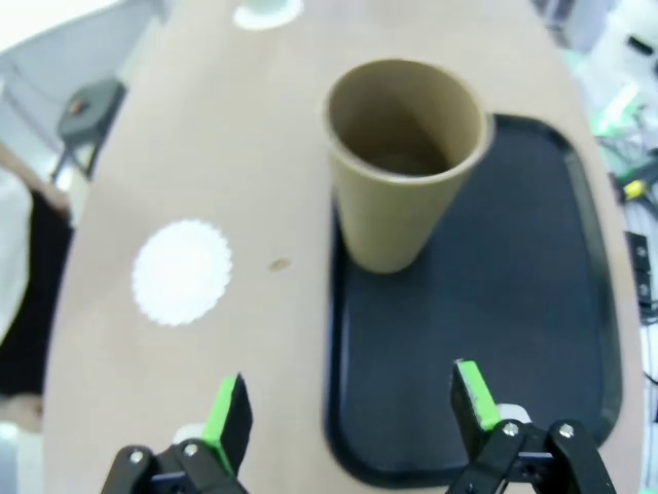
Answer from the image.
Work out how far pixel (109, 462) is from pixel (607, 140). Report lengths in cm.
~83.6 centimeters
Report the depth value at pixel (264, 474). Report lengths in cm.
~25.7 centimeters
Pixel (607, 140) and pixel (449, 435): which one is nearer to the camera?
pixel (449, 435)
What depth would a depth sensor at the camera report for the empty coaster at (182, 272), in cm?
~32.4 centimeters
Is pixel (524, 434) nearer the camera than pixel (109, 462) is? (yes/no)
yes
